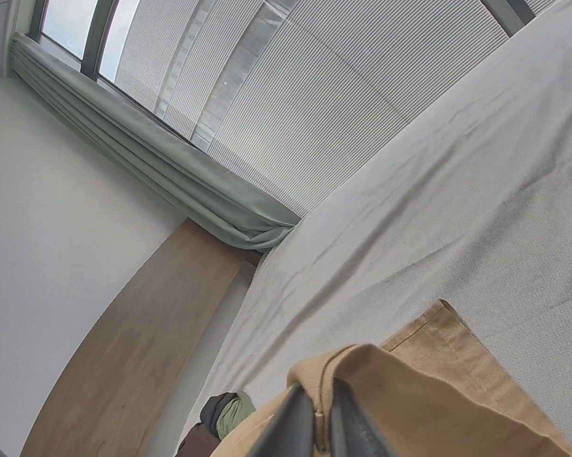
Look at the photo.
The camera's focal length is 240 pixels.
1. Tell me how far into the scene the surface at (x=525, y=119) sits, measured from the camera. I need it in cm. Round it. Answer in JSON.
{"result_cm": 26}
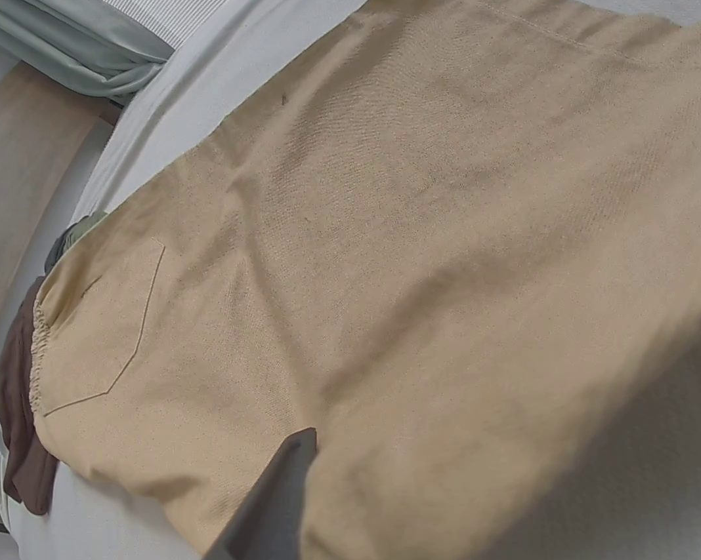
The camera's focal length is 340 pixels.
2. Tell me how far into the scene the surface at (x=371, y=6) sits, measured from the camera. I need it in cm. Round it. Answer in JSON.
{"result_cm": 14}
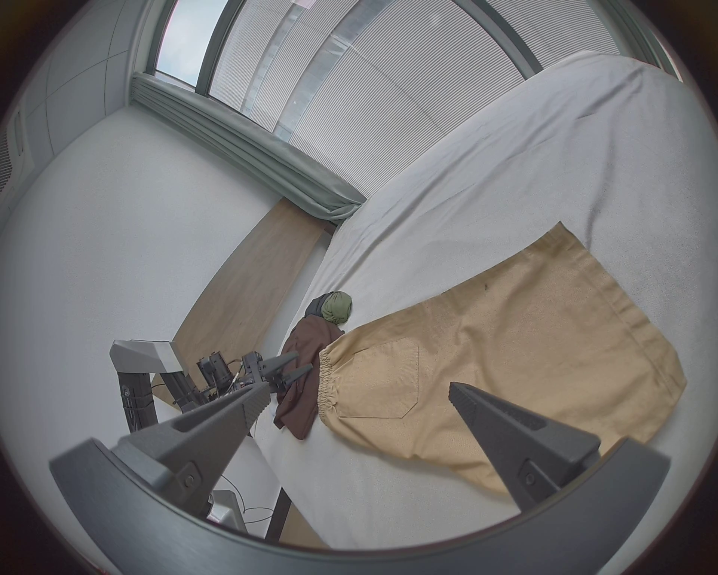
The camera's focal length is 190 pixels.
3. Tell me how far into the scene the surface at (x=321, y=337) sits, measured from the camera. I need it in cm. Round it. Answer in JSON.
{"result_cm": 54}
